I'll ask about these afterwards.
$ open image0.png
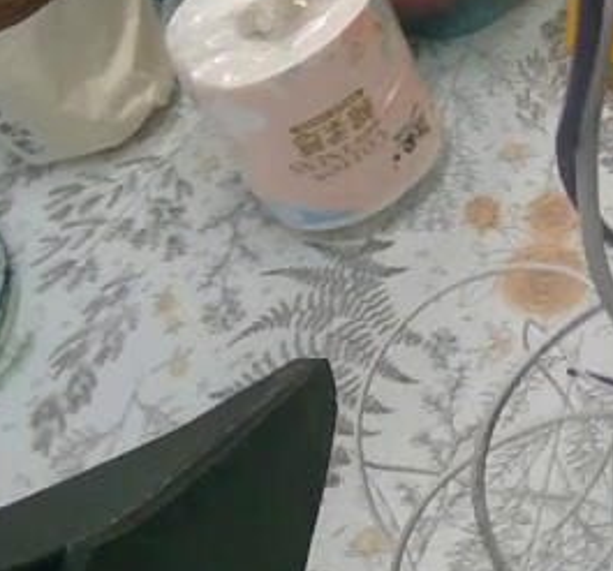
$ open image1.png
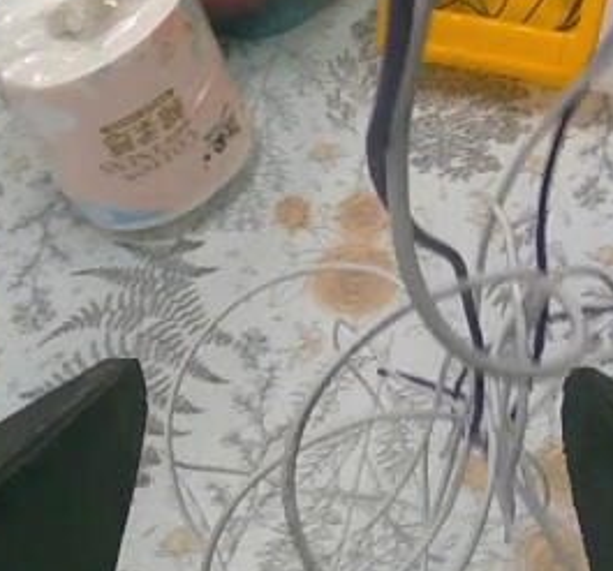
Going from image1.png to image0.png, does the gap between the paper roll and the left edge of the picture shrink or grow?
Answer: Grow.
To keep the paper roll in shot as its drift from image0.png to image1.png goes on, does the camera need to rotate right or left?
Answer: Left.
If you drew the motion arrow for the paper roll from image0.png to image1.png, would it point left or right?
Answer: Left.
